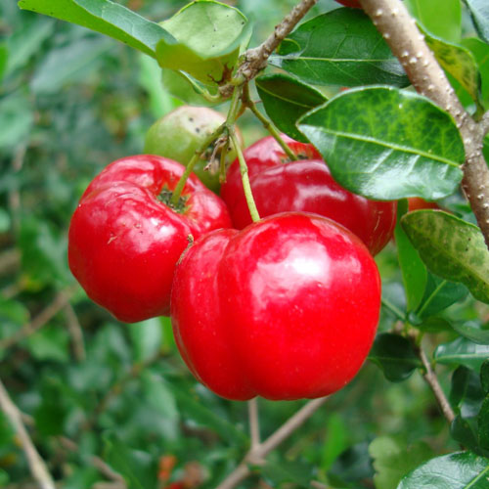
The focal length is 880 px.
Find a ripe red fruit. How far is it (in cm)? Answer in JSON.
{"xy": [277, 308], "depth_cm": 9.5}
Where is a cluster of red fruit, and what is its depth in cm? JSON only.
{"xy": [239, 268], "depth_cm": 9.8}
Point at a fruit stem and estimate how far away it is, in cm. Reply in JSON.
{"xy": [244, 177], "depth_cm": 10.6}
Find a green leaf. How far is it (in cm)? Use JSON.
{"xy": [386, 146], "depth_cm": 9.7}
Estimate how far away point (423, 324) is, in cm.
12.7
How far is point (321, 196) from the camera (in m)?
0.11
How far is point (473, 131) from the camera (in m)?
0.10
